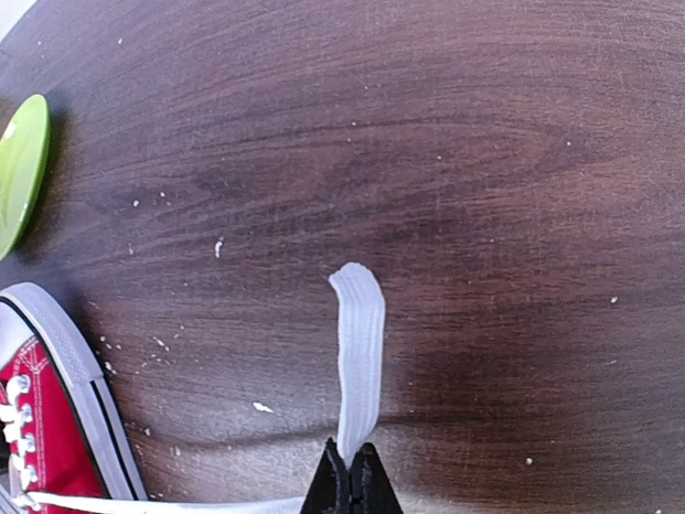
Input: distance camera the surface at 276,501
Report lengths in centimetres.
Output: 13.1
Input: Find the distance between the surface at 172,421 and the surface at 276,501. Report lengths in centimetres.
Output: 6.2
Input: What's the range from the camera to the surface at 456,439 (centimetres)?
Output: 11.2
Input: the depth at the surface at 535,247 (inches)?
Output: 4.4
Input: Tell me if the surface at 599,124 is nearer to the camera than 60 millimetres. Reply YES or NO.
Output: NO.
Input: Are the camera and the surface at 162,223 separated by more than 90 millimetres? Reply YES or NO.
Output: YES.
